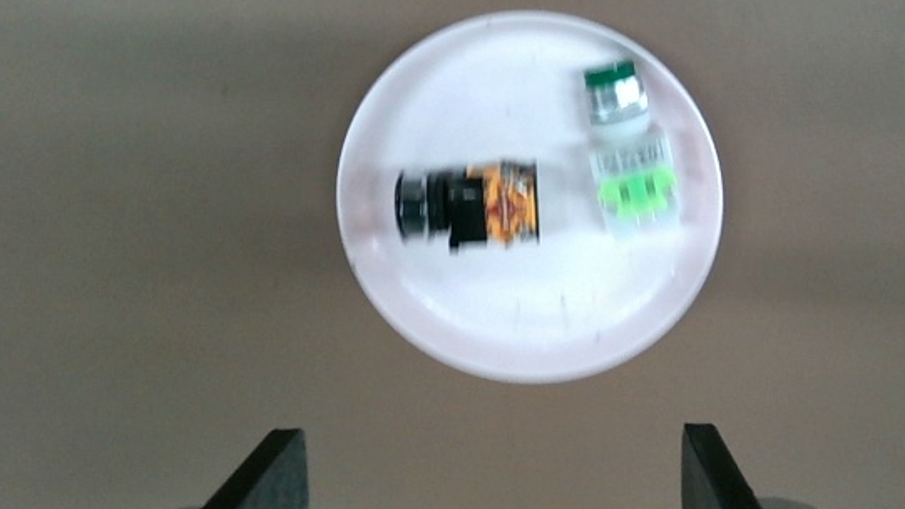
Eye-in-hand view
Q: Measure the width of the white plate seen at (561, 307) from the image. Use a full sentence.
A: The white plate seen at (561, 307) measures 18.4 centimeters across.
